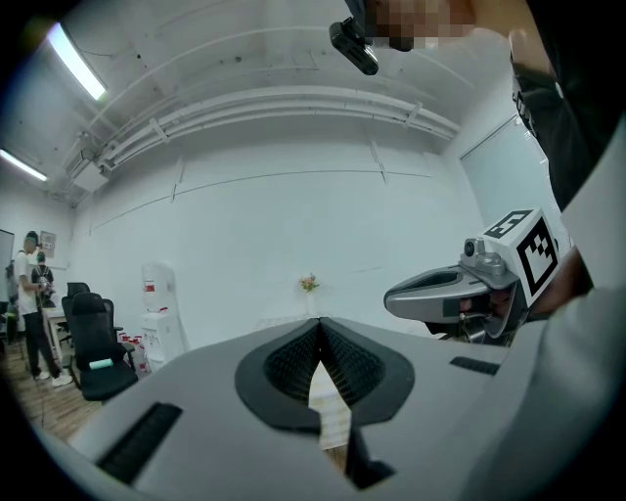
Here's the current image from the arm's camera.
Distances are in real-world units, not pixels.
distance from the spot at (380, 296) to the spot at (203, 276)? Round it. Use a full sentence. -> From the spot at (380, 296) to the spot at (203, 276) it is 1.7 m.
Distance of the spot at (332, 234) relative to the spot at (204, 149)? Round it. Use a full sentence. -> The distance from the spot at (204, 149) to the spot at (332, 234) is 1.9 m.
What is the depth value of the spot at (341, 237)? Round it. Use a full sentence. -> The estimated depth of the spot at (341, 237) from the camera is 1.4 m.
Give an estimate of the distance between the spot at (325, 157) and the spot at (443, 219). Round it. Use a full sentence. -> The 3D distance between the spot at (325, 157) and the spot at (443, 219) comes to 1.7 m.
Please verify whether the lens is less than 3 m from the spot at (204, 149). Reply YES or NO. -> YES
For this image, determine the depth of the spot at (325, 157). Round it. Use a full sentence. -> From where the picture was taken, the spot at (325, 157) is about 1.5 m away.
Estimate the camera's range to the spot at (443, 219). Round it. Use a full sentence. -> From the lens, the spot at (443, 219) is about 1.6 m away.
